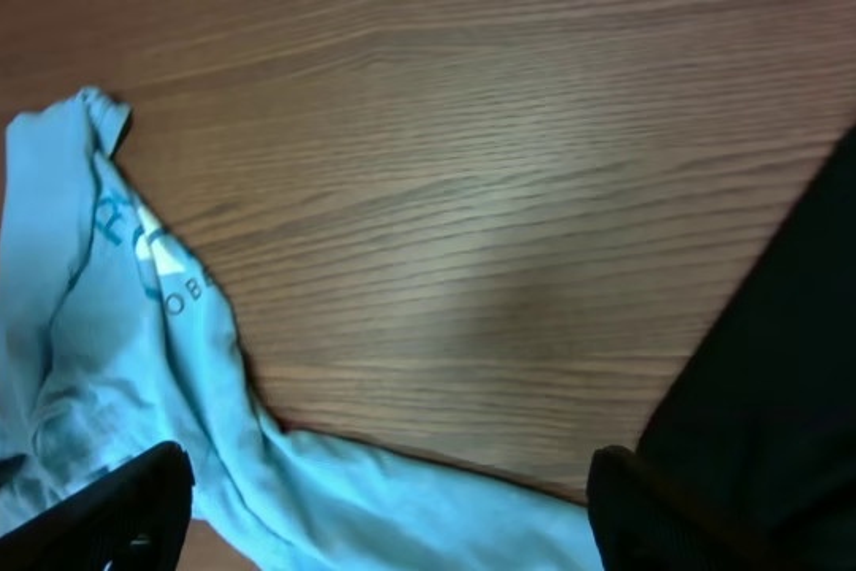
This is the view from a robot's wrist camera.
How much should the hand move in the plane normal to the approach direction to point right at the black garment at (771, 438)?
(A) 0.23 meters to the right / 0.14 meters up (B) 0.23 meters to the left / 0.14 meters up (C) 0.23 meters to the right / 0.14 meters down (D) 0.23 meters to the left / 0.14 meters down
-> (C) 0.23 meters to the right / 0.14 meters down
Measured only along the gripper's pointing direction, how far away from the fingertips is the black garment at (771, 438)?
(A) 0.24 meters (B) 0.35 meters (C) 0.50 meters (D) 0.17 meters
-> (D) 0.17 meters
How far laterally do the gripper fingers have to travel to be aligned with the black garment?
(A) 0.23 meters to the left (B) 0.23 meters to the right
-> (B) 0.23 meters to the right
